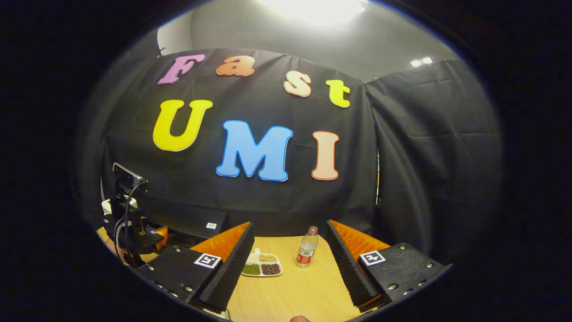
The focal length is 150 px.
i need the depth for the spot at (x=224, y=95)
Use m.
approx. 0.564 meters

Looking at this photo, is the spot at (x=193, y=158) or the spot at (x=312, y=179) farther from where the picture was taken?
the spot at (x=312, y=179)

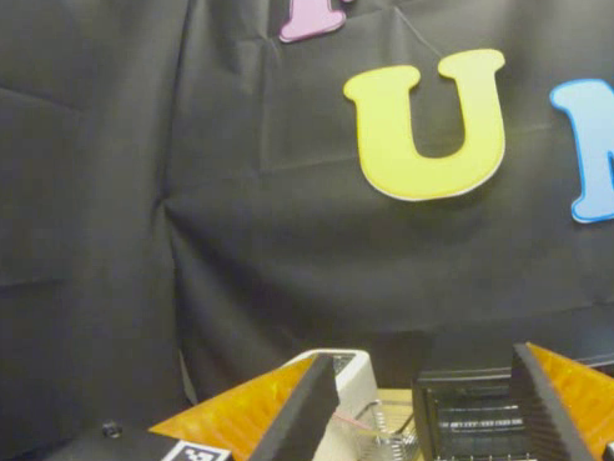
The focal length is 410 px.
i need the depth for the spot at (x=607, y=429)
Use m.
approx. 0.069 meters

Looking at this photo, is the spot at (x=167, y=90) or the spot at (x=532, y=295) farther from where the picture was taken?
the spot at (x=167, y=90)

